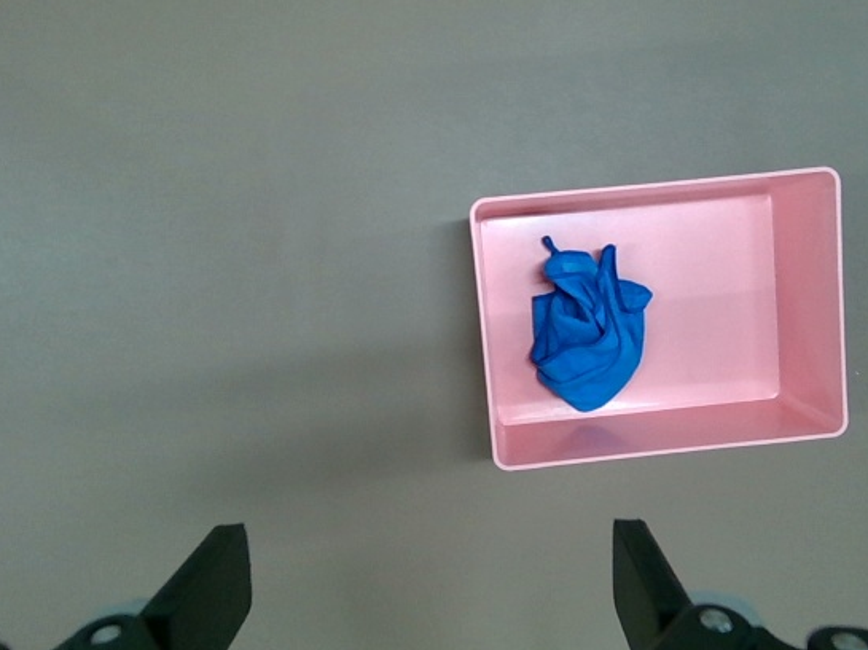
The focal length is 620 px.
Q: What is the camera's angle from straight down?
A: 8°
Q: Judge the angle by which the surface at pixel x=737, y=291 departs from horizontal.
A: 0°
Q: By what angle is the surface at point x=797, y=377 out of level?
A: 84°
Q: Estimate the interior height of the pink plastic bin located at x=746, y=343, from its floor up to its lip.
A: 8.8 cm
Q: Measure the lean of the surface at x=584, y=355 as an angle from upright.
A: 69°
